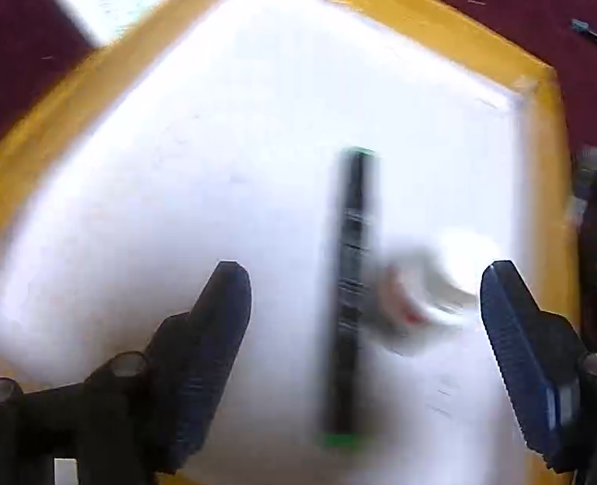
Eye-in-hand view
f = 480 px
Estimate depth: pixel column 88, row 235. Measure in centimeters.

18.6 centimeters.

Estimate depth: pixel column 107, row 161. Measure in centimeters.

20.5 centimeters.

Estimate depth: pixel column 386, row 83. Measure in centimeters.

28.8 centimeters.

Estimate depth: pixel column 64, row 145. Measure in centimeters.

18.7 centimeters.

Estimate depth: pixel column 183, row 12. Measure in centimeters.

23.5 centimeters.

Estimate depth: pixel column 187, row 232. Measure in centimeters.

20.1 centimeters.

